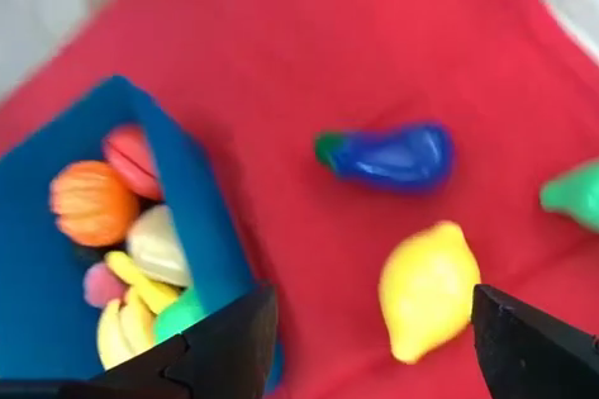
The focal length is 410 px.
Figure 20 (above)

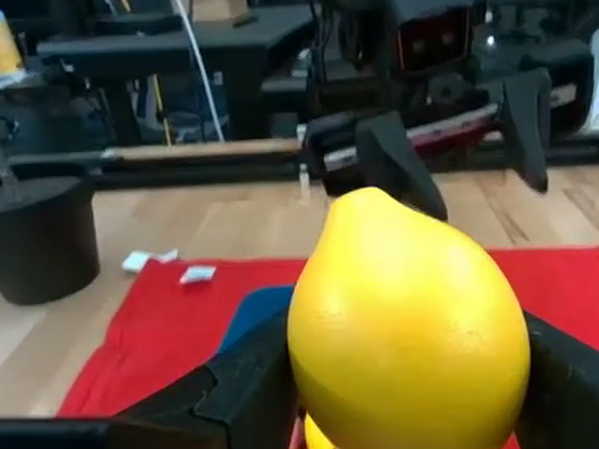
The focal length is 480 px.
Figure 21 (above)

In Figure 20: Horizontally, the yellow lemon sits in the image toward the right.
